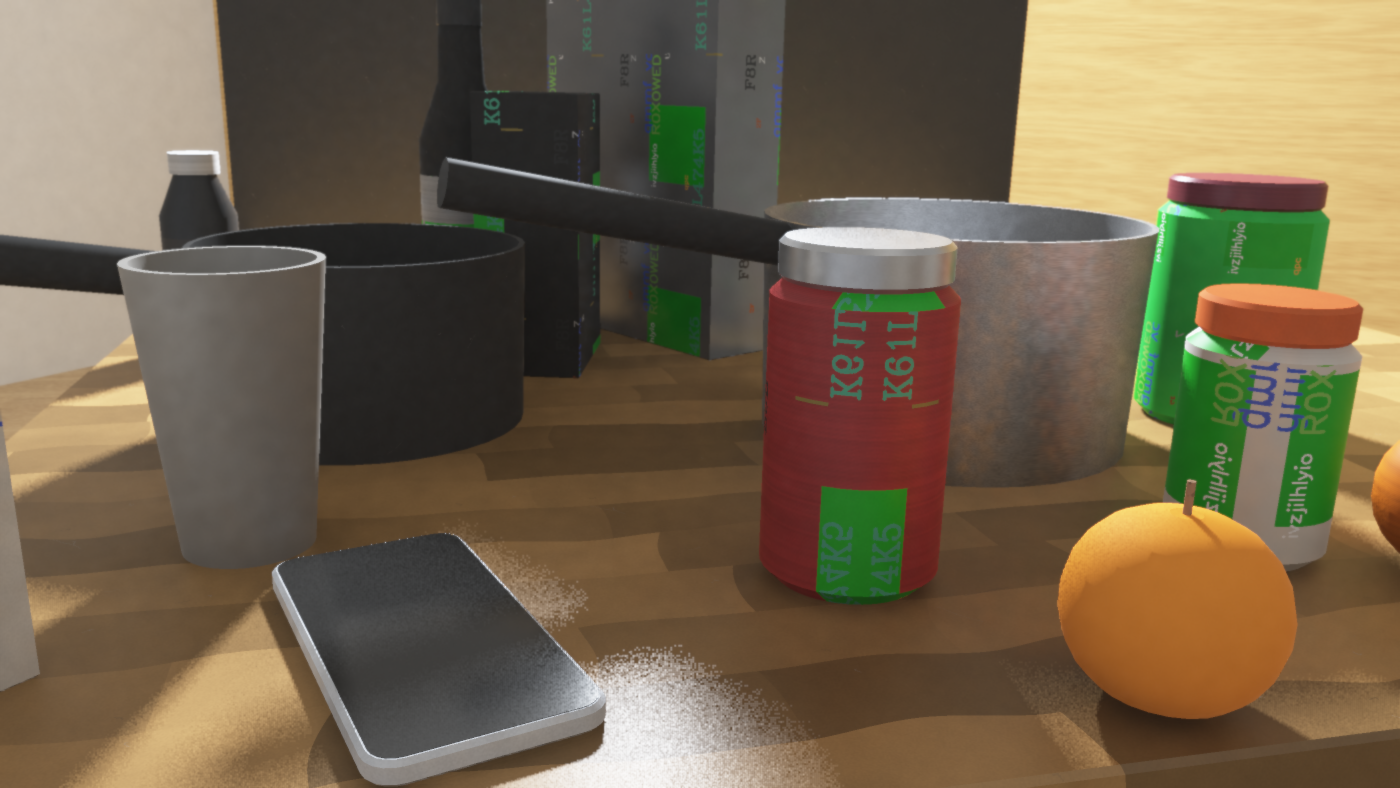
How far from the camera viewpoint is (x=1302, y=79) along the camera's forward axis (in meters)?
2.509

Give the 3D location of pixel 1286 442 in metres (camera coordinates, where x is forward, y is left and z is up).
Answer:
(0.413, -0.218, -0.018)

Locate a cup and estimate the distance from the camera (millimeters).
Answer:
(233, 394), 391 millimeters

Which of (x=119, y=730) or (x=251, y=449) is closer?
(x=119, y=730)

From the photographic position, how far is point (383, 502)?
0.483m

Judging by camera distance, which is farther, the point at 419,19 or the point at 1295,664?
the point at 419,19

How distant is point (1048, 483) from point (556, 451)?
239 millimetres

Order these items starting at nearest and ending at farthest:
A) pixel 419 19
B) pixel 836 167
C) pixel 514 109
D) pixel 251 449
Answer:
pixel 251 449 < pixel 514 109 < pixel 419 19 < pixel 836 167

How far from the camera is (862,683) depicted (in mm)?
344

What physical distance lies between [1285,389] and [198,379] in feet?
1.282

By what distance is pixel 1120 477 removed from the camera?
538mm

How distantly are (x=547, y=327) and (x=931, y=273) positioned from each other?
1.187 feet

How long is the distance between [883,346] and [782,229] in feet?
0.602

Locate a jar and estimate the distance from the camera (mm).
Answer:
(858,411), 372 mm

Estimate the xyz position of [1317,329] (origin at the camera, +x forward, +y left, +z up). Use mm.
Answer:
(404, -225, 23)

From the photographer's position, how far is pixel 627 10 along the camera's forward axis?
0.755 meters

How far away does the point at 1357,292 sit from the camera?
2551 mm

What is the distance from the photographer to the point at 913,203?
2.218 feet

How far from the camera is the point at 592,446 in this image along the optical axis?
565 millimetres
